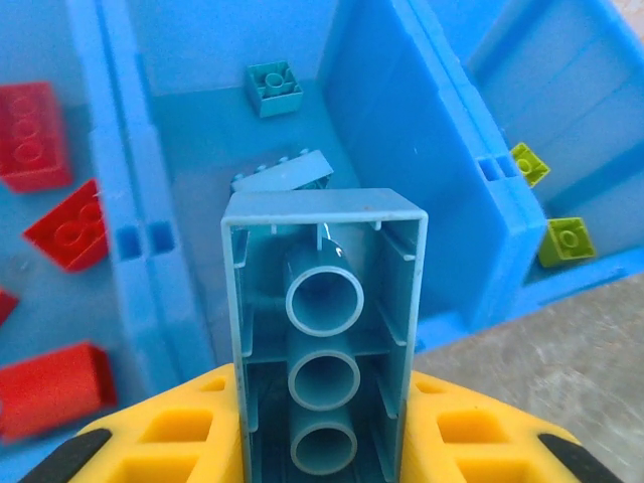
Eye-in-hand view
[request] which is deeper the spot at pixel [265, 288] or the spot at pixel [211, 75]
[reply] The spot at pixel [211, 75]
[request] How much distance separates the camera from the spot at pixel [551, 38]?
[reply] 29.0 centimeters
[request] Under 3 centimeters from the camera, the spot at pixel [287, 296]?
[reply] Nope
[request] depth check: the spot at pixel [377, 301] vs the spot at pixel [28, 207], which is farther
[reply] The spot at pixel [28, 207]
